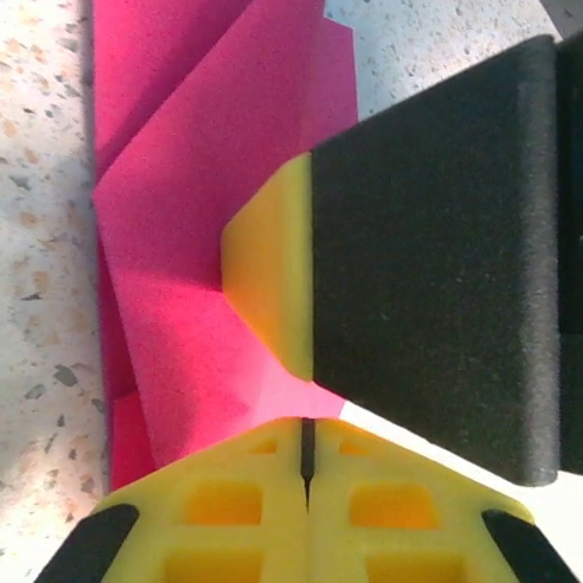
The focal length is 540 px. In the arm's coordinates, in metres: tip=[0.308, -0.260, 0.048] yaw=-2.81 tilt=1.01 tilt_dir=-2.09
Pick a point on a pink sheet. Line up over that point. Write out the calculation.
Pink sheet: pixel (223, 75)
Going straight down, the gripper lands at: (309, 447)
Gap right in the picture ≈ 0.003 m
Gap up in the picture ≈ 0.077 m
Picture right, in the arm's axes = (cos(yaw), sin(yaw)) = (cos(-2.81), sin(-2.81)) = (-0.946, -0.326)
Picture up, in the arm's axes = (-sin(yaw), cos(yaw)) = (0.326, -0.946)
Move = gap right × picture right + gap up × picture up = 0.003 × (-0.946, -0.326) + 0.077 × (0.326, -0.946) = (0.022, -0.074) m
New position = tip + move = (0.308, -0.260) + (0.022, -0.074) = (0.330, -0.334) m
Distance to move = √(0.022² + (-0.074)²) = 0.077 m
Already lined up (within 0.02 m)? 0.077 ≥ 0.02, so no
